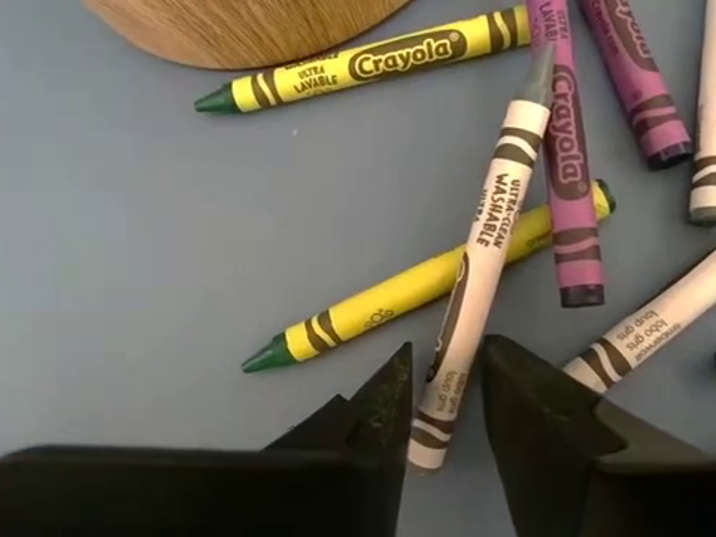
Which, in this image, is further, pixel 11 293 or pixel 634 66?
pixel 11 293

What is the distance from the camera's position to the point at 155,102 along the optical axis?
142 mm

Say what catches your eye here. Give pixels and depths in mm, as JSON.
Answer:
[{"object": "grey crayon", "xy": [487, 224], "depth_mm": 94}, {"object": "yellow crayon", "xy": [390, 305], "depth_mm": 107}]

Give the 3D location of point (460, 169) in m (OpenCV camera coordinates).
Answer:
(0.024, -0.024, 0.114)

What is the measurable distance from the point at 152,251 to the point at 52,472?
4.10 inches

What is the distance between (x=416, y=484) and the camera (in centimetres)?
10.5

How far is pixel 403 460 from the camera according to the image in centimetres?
7.8

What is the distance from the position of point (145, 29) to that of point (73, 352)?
0.286 ft

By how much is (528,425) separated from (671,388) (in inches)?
1.67

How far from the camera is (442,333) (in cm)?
9.9

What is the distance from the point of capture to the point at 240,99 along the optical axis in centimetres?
12.9

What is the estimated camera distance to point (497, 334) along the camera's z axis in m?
0.103

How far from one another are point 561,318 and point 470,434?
3.2 centimetres

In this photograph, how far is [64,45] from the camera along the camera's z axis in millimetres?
156

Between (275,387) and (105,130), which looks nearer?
(275,387)

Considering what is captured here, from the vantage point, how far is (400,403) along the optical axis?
0.073 metres

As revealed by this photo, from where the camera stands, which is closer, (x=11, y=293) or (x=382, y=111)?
(x=382, y=111)

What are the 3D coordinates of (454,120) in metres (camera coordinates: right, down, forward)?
(0.023, -0.036, 0.116)
